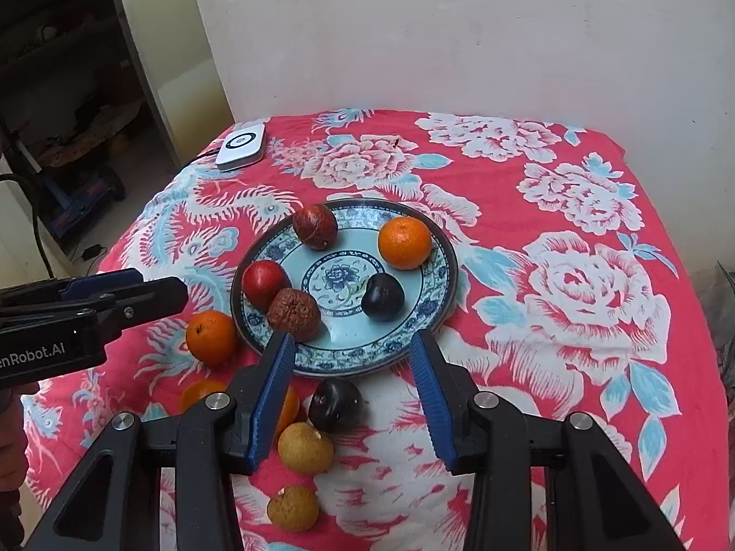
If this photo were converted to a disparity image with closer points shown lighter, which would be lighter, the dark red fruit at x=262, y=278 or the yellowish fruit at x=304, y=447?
the yellowish fruit
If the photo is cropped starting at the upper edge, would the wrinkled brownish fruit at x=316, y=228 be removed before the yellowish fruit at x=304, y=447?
yes
